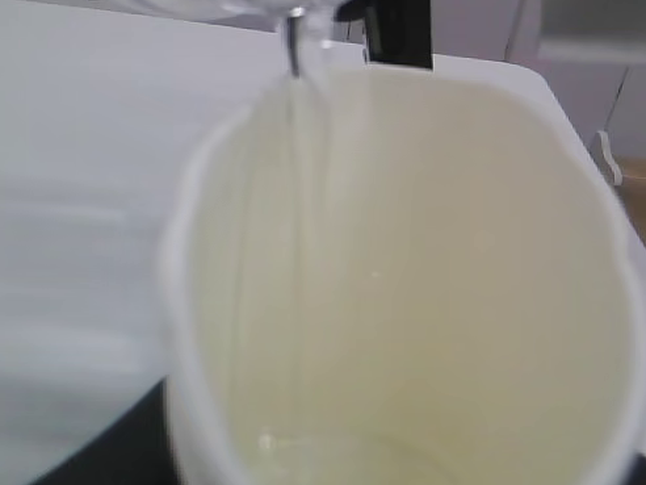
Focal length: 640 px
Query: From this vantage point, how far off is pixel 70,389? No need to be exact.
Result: Approximately 193 millimeters
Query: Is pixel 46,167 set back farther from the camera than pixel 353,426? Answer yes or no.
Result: Yes
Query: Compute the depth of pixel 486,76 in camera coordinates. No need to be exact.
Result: Approximately 456 millimeters
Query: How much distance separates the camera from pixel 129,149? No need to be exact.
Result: Approximately 319 millimeters
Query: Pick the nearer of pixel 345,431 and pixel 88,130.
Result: Pixel 345,431
